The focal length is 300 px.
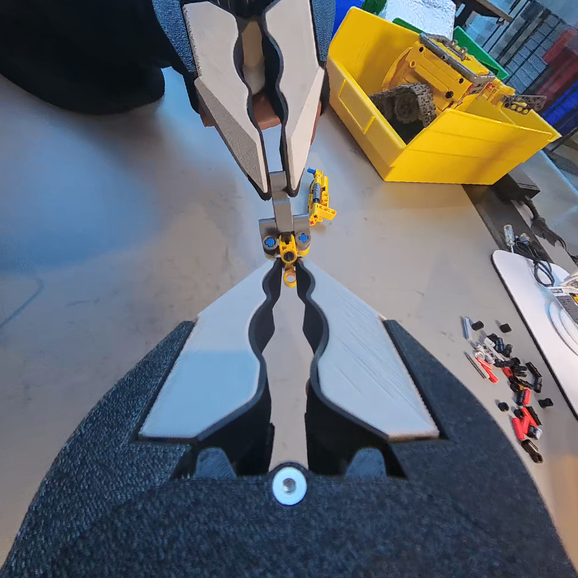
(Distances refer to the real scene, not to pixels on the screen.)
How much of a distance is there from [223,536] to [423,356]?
0.062 meters

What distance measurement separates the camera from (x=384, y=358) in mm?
81

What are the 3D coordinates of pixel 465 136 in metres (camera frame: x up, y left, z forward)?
(0.179, -0.207, 0.353)

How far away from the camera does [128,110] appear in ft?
0.925

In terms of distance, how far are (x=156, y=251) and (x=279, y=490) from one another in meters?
0.196

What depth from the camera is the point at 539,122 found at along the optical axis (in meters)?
0.450

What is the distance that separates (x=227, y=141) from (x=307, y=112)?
43mm

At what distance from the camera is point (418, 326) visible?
10.58 inches

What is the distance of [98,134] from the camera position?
253mm

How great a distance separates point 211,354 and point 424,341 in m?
0.229

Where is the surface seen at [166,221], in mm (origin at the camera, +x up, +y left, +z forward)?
(51, 93, 231)

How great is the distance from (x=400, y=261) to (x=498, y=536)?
11.13 inches

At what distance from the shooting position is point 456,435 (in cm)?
6.3

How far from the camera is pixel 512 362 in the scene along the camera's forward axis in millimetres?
282

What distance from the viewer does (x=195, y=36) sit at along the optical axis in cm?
15.0

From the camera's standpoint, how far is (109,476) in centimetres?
5.7

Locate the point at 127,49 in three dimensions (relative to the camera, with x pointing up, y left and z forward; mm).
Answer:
(190, 129, 243)

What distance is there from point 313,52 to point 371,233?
0.621 ft
